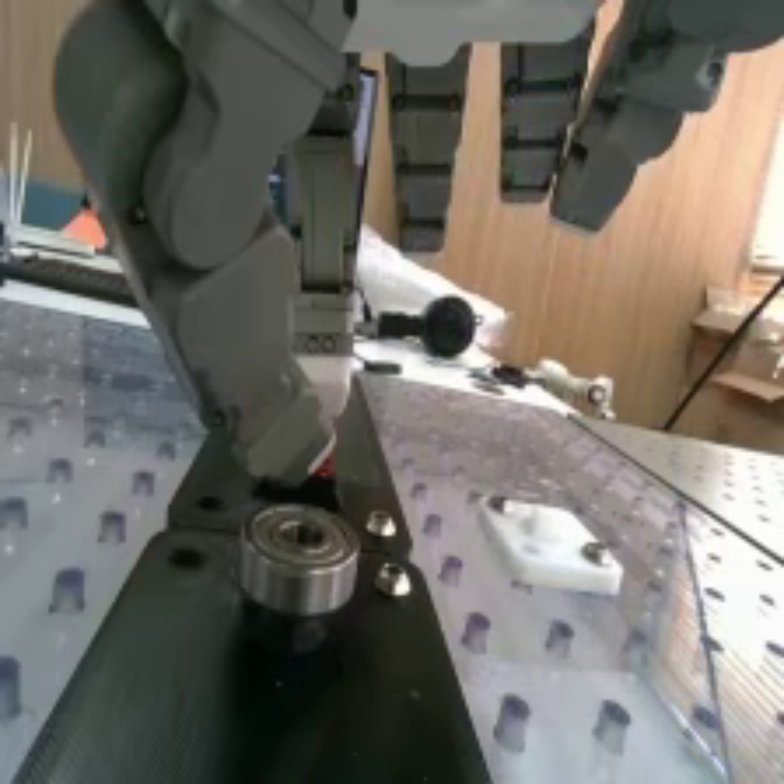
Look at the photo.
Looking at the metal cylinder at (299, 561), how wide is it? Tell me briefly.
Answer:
Looks like 0.021 meters.
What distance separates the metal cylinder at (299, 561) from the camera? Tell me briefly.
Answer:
It's about 0.088 meters away.
